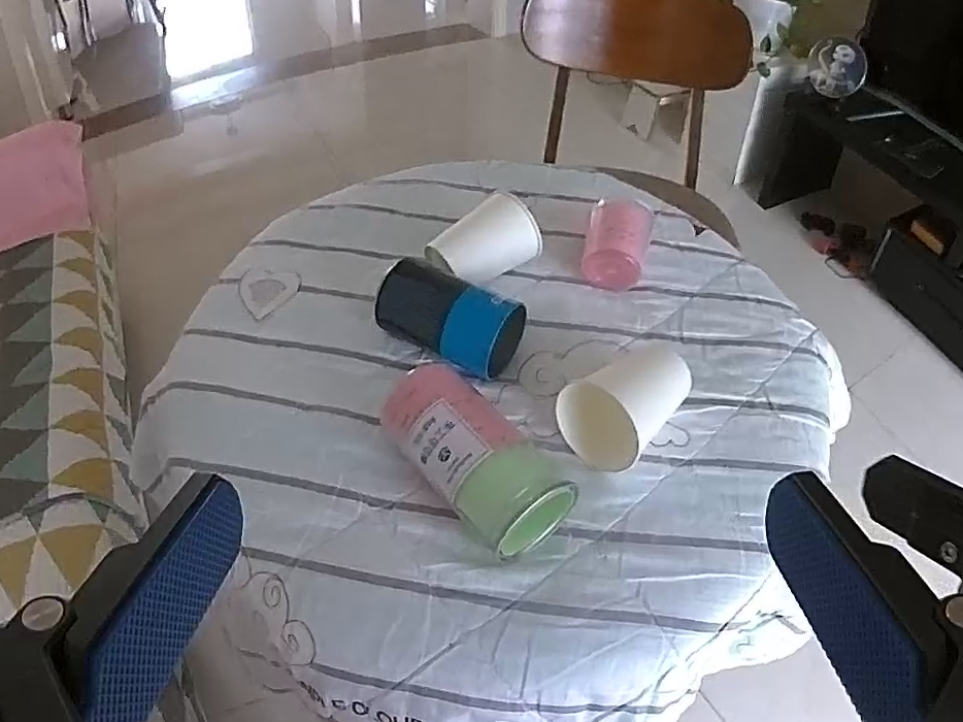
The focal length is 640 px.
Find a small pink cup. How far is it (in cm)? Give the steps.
Location: (619, 227)
Opposite edges: (607, 289), (626, 200)
Size in pixels = √((626 − 607)² + (289 − 200)²) = 91 px
Actual size ≈ 8.3 cm
Distance = focal length × actual size / size in pixels = 640 × 8.3 / 91 = 58.4 cm
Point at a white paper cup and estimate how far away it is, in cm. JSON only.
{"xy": [613, 414], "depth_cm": 41.1}
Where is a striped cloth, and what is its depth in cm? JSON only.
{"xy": [441, 660], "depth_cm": 33.7}
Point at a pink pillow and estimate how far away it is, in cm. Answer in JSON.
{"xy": [18, 190], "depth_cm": 109.7}
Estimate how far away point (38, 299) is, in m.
1.004
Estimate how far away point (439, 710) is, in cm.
32.8
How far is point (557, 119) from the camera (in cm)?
127.6
